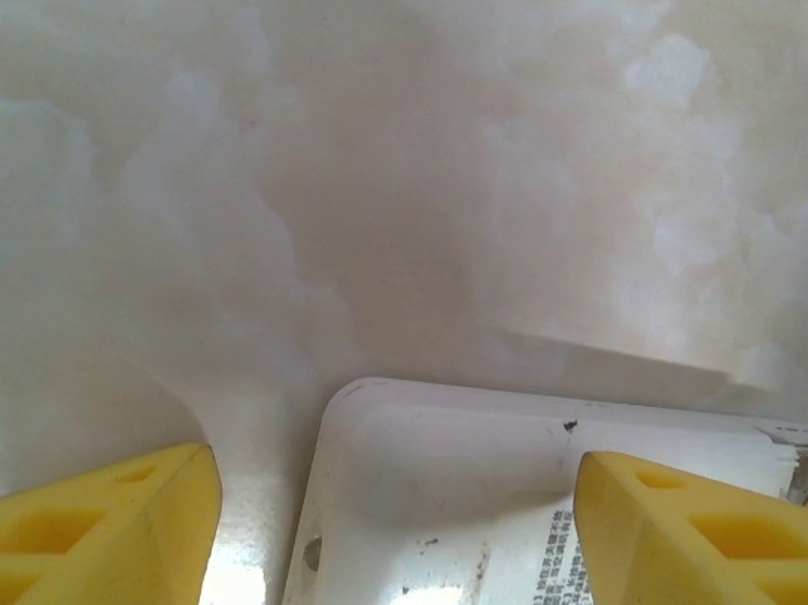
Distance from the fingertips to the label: 3.6 cm.
